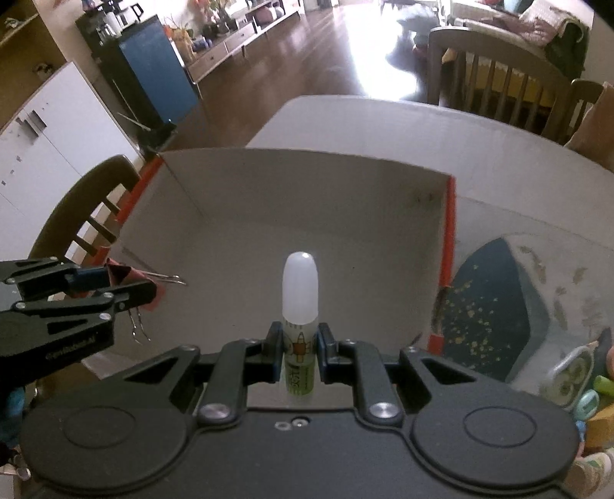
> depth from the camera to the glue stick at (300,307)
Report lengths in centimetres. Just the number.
11.4
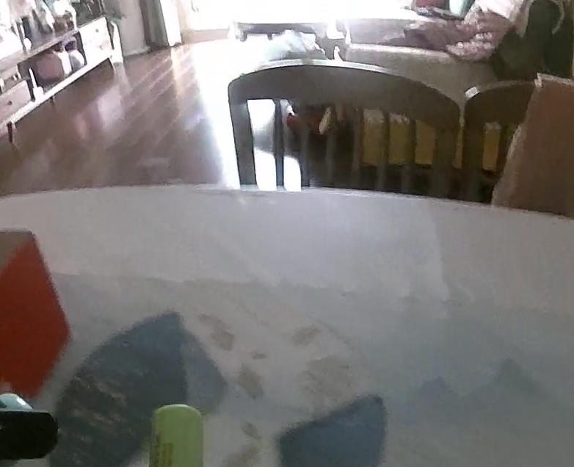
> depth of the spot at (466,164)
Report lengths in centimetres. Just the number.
99.9
